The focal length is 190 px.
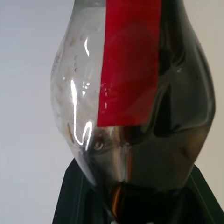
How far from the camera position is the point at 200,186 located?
67 millimetres

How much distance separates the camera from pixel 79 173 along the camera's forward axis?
0.07m

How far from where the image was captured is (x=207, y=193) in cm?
6.5

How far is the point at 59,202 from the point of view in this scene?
6.0 cm

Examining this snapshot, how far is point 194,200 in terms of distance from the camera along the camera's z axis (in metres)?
0.06

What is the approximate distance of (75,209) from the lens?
5.8 cm
